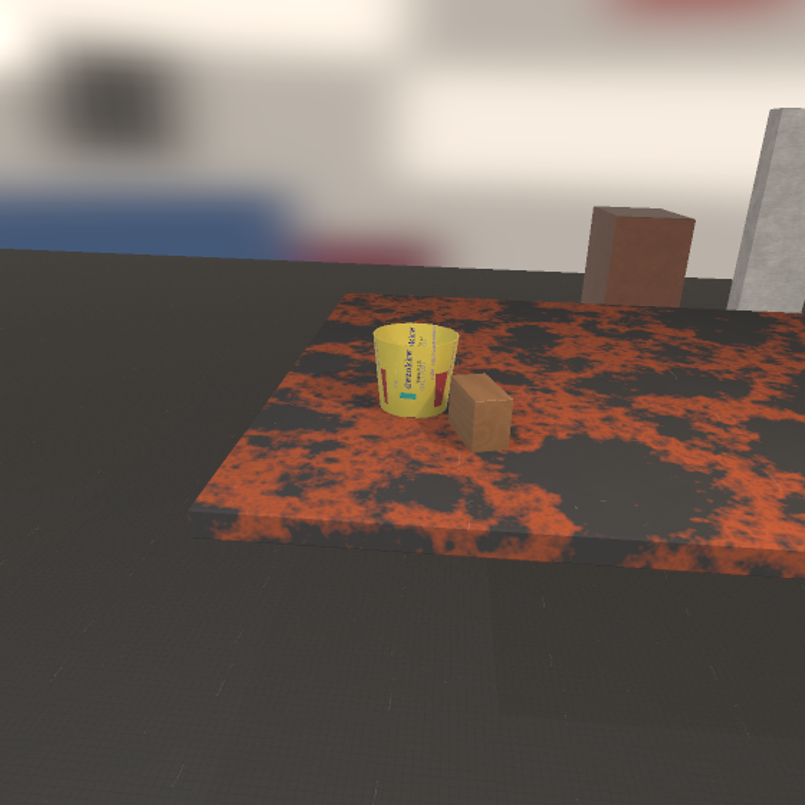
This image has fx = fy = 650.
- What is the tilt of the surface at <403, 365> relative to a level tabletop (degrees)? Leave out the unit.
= 84
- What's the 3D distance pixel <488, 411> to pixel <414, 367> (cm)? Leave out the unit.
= 10.8
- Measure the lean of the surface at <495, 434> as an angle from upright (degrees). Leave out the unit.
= 0
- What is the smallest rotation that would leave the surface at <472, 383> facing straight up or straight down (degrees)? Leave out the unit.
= 1
